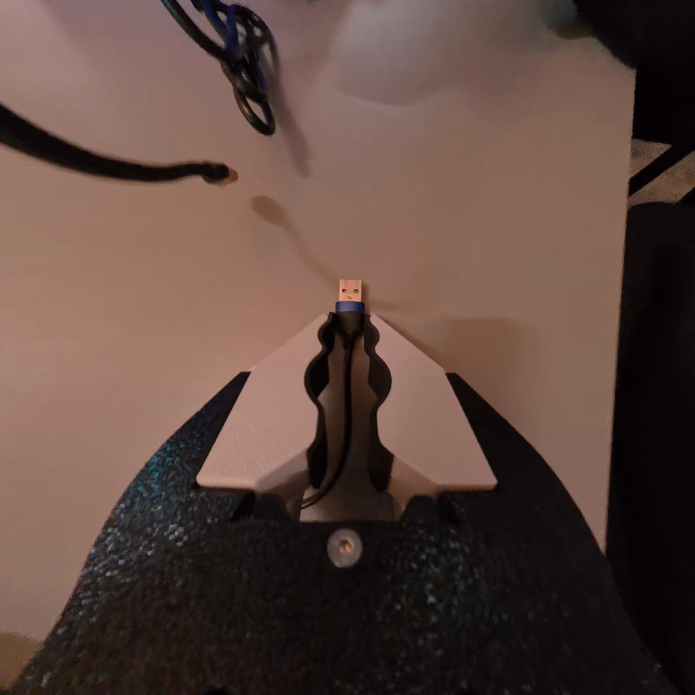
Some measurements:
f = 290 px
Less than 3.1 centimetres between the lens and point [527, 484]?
no
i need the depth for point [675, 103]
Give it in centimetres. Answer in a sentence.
The depth of point [675, 103] is 17.5 centimetres.
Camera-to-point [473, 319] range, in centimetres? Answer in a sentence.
Point [473, 319] appears at a camera distance of 15.8 centimetres.
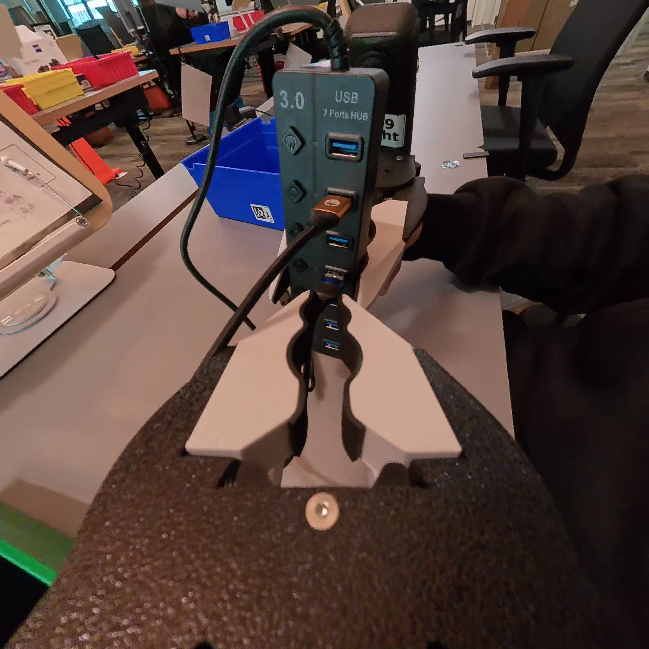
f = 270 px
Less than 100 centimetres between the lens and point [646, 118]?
no
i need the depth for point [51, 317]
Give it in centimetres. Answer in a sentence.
The depth of point [51, 317] is 40.2 centimetres.
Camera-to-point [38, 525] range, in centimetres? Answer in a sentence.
Point [38, 525] appears at a camera distance of 23.2 centimetres.
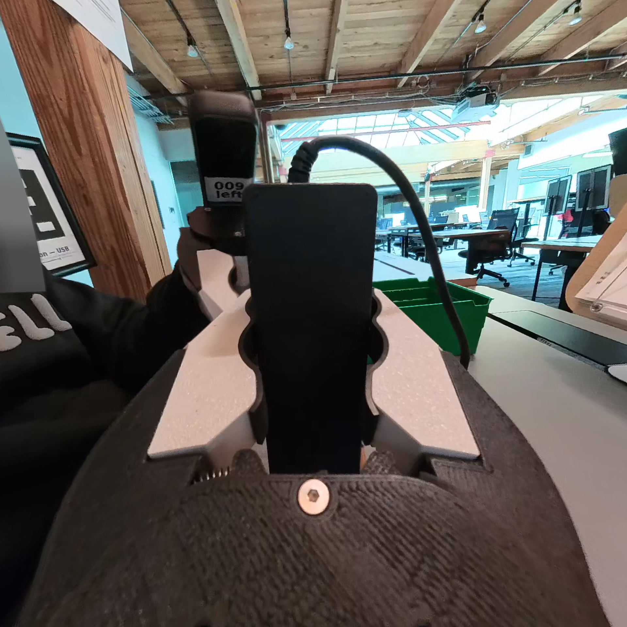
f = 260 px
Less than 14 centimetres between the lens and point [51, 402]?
no
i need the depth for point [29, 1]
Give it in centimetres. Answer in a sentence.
The depth of point [29, 1] is 60.8 centimetres.
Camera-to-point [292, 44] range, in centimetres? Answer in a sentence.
Point [292, 44] appears at a camera distance of 335.4 centimetres.
